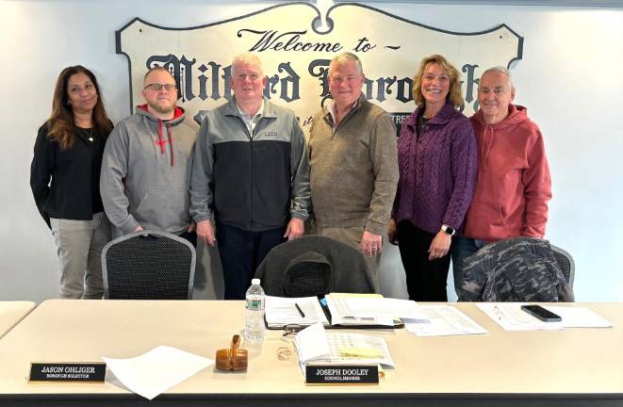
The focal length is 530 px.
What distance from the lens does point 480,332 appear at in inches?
71.5

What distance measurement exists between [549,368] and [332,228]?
1.56 meters

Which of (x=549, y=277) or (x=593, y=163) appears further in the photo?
(x=593, y=163)

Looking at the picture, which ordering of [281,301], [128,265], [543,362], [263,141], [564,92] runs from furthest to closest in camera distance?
[564,92] > [263,141] > [128,265] > [281,301] > [543,362]

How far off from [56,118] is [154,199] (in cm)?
71

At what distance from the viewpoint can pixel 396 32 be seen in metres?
3.32

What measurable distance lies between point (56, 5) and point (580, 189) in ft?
11.6

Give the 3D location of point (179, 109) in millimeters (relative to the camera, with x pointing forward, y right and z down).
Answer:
(3127, -775, -551)

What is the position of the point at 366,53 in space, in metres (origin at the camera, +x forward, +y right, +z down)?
(3.33, 0.34, -0.94)

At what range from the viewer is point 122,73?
10.7 ft

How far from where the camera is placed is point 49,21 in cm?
319

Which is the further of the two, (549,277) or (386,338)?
(549,277)

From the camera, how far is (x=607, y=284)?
3760 millimetres

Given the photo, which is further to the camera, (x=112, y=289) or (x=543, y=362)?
(x=112, y=289)

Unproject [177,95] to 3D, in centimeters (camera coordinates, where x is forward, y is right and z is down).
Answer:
(329, -83, -67)

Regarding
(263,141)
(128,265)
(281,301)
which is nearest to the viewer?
(281,301)

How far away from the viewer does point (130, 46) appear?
126 inches

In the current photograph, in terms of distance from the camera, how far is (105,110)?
321 centimetres

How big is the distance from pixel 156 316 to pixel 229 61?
6.16ft

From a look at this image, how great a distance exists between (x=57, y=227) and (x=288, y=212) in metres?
1.31

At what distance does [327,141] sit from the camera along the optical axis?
2.99m

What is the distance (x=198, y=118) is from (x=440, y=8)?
1.67 m

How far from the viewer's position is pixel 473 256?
7.59 ft
